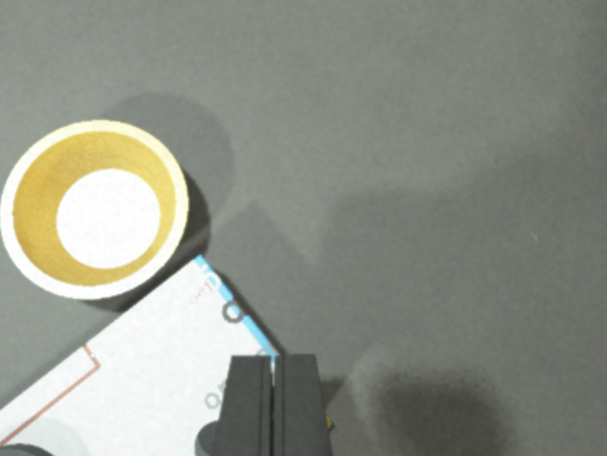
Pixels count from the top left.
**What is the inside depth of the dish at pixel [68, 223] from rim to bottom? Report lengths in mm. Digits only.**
16

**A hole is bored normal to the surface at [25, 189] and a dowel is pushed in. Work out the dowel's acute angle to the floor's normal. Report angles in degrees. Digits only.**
74

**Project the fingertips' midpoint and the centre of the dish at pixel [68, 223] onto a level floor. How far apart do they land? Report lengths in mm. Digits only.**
68

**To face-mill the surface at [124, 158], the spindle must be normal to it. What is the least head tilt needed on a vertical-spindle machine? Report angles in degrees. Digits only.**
59

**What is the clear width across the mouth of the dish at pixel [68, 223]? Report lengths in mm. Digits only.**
46

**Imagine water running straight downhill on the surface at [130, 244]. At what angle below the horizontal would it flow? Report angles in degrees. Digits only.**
0

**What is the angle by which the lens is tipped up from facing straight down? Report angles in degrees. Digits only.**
13

